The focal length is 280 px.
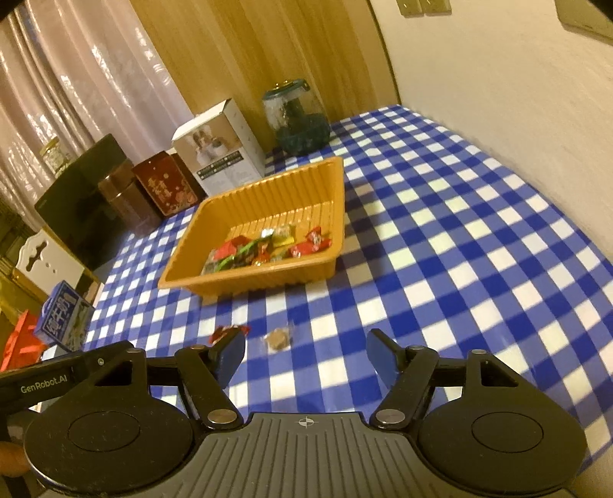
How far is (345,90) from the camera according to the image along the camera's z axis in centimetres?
63.2

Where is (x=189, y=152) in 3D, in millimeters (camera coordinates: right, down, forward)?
(-249, -242, 544)

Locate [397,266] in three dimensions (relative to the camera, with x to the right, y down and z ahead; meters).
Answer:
(0.109, 0.001, 0.331)

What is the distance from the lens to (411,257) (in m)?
0.332

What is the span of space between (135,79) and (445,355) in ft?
5.726

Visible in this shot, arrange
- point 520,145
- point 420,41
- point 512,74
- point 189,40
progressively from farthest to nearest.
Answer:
point 189,40
point 420,41
point 520,145
point 512,74

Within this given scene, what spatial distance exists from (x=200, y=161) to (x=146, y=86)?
1.146 meters

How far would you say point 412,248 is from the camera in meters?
0.339

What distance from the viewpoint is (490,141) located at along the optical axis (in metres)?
0.385

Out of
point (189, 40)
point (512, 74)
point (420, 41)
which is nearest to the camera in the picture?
point (512, 74)

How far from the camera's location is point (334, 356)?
0.284 m

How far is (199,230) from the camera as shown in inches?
18.67

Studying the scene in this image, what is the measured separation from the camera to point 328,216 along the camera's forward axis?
44.2cm

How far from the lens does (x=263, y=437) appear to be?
0.167 feet

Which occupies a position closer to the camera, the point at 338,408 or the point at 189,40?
the point at 338,408

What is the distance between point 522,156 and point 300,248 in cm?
36.5

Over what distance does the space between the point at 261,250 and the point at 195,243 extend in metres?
0.127

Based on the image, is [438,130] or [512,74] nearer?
[512,74]

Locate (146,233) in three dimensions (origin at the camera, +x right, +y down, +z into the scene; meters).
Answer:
(-0.421, -0.083, 0.670)

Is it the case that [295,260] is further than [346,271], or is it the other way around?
[346,271]

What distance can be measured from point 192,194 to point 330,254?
49.9cm

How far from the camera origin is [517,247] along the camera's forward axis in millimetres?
274

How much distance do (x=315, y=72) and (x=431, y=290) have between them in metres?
0.592
